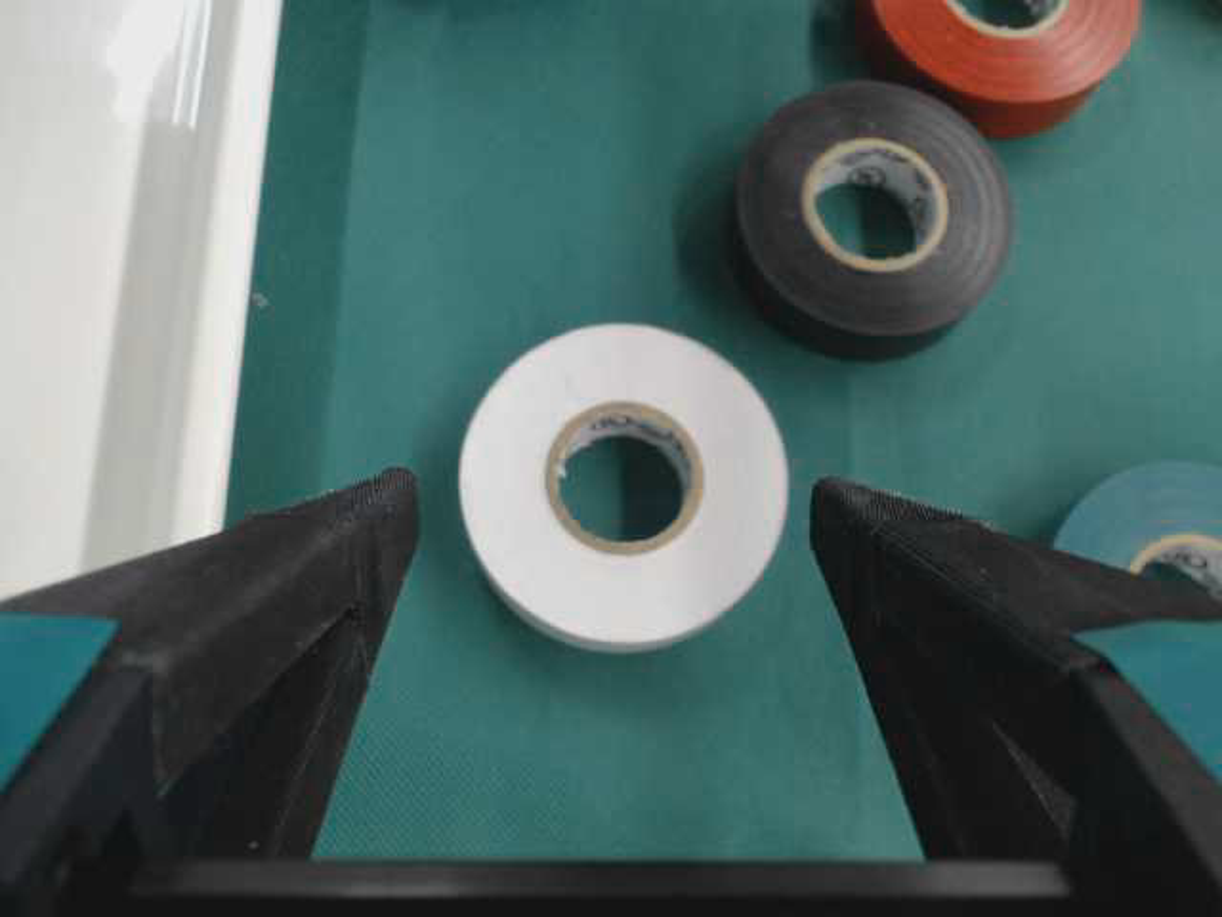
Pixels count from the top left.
- measured depth of the red-orange roll at x=1016, y=81: 314 millimetres.
- estimated width of the white roll at x=596, y=383: 74 millimetres.
- the blue roll at x=1156, y=514 camera distance: 282 millimetres.
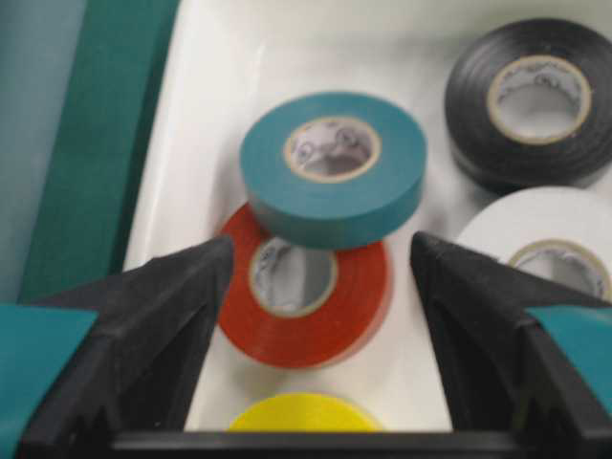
- measured depth of the yellow roll at x=290, y=411: 222 millimetres.
- the blue roll at x=332, y=162 camera distance: 231 millimetres.
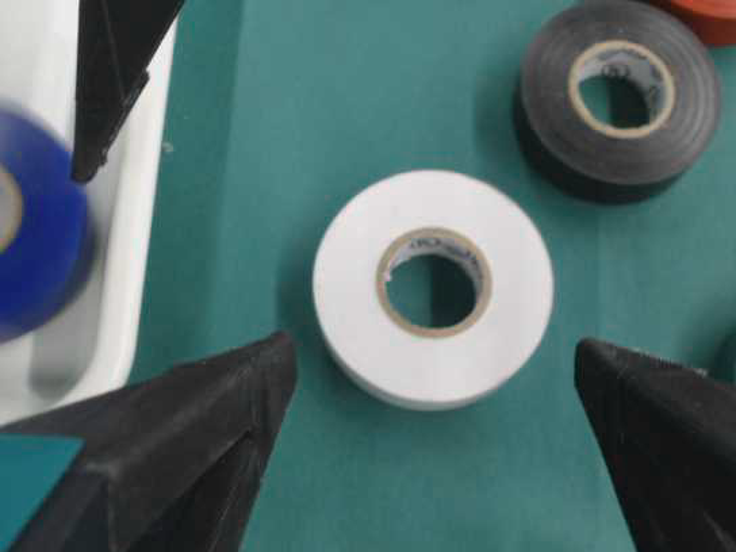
- measured depth of the blue roll at x=43, y=206: 262 millimetres.
- the red-orange roll at x=720, y=20 camera distance: 305 millimetres.
